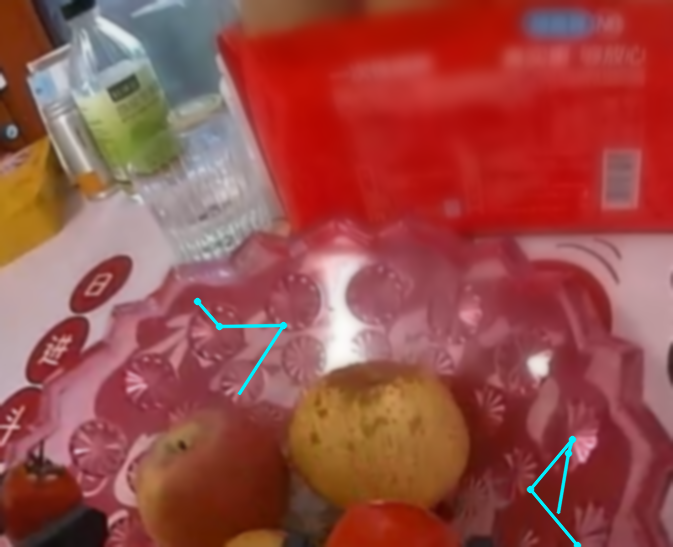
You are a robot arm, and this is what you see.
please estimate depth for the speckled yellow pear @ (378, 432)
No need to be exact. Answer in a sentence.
The camera is 21 centimeters from the speckled yellow pear @ (378, 432).

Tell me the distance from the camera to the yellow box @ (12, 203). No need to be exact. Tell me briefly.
Close to 54 centimeters.

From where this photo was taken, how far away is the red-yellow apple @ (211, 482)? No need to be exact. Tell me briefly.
Roughly 22 centimeters from the viewpoint.

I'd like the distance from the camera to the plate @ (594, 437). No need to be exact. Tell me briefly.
Roughly 20 centimeters from the viewpoint.

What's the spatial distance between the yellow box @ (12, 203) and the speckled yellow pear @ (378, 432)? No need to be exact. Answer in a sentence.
My estimate is 49 centimeters.

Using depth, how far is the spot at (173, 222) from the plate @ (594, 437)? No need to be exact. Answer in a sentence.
They're about 33 centimeters apart.

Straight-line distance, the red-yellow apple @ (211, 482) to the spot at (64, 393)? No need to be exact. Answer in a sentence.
I get 10 centimeters.

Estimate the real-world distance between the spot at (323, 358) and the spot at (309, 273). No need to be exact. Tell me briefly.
Roughly 4 centimeters.

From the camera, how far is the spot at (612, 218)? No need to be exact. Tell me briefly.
Depth: 34 centimeters.

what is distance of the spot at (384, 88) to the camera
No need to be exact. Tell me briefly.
32 centimeters from the camera.

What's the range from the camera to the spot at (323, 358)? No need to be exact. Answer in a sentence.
I'd estimate 31 centimeters.

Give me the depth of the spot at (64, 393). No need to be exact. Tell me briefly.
About 27 centimeters from the camera.

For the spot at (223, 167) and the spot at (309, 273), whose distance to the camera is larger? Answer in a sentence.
The spot at (223, 167) sits farther back.

